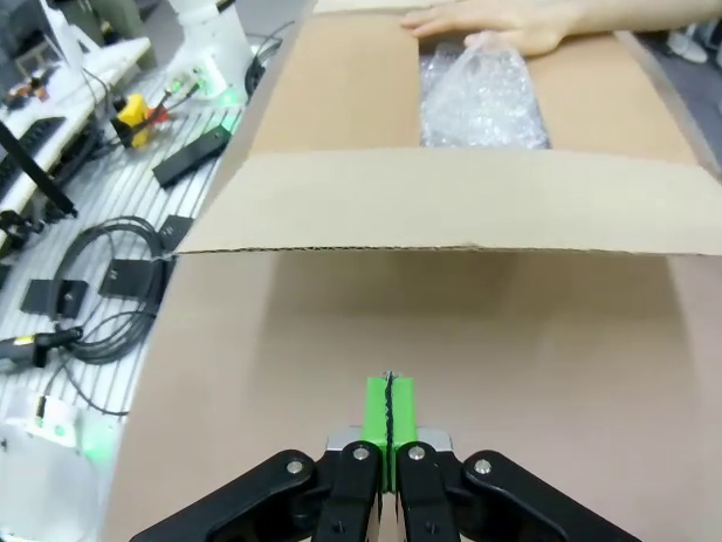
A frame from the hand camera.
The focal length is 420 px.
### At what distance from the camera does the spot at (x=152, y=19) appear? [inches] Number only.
123.1

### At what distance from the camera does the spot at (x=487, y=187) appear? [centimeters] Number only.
21.6

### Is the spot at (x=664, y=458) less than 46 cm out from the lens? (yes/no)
Yes.

